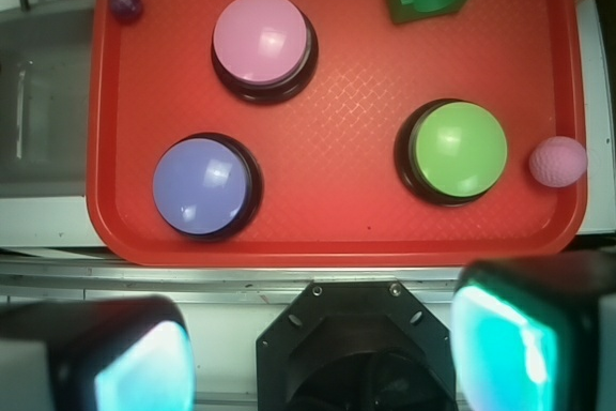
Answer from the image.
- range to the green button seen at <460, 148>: 10.5 in
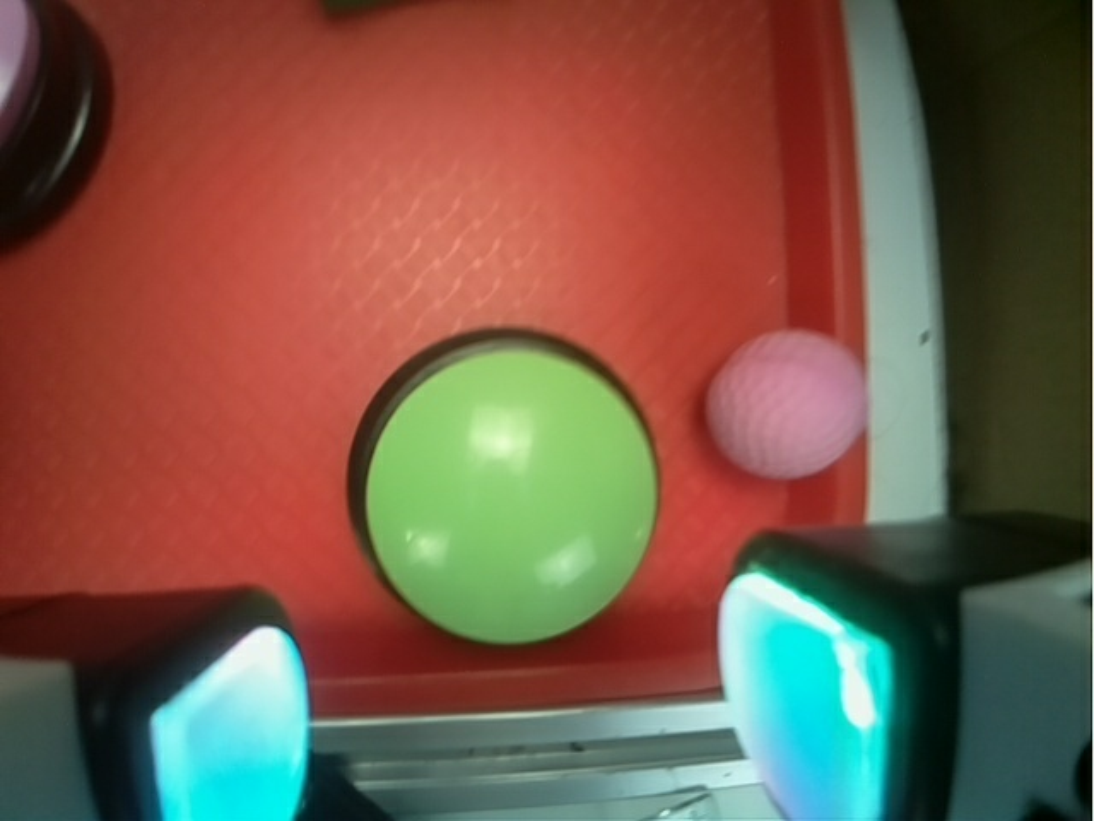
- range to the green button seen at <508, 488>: 5.4 in
